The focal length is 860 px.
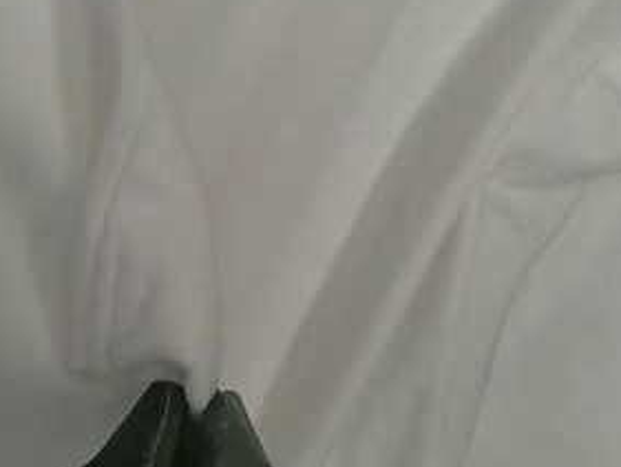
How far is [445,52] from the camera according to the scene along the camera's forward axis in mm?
219

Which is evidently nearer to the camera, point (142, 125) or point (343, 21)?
point (142, 125)

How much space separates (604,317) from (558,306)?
0.021 m

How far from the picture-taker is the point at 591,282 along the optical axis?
266 millimetres

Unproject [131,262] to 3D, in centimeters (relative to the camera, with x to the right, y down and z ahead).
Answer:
(-3.5, 0.6, 16.6)

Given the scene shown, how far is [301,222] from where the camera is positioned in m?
0.208

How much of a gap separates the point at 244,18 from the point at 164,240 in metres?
0.054

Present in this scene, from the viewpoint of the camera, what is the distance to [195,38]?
18.4cm

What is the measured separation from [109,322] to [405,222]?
87 millimetres

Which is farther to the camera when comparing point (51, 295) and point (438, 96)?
point (438, 96)

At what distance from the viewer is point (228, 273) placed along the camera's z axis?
20.0 cm

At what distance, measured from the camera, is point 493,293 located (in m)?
0.246

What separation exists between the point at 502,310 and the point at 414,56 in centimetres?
7.9

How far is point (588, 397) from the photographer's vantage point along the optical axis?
10.91 inches

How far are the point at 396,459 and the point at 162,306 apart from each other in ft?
0.335

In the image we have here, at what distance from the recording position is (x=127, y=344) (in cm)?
17.0

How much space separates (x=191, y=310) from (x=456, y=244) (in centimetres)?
9.0

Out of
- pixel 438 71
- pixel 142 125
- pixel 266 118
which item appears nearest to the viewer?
pixel 142 125

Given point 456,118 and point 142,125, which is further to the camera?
point 456,118

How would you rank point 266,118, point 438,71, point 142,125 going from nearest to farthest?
point 142,125 < point 266,118 < point 438,71

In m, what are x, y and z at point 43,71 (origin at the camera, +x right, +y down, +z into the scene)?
(-0.052, -0.032, 0.166)

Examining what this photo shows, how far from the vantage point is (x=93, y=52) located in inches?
6.58

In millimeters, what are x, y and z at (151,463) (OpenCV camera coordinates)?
(-19, 28, 102)
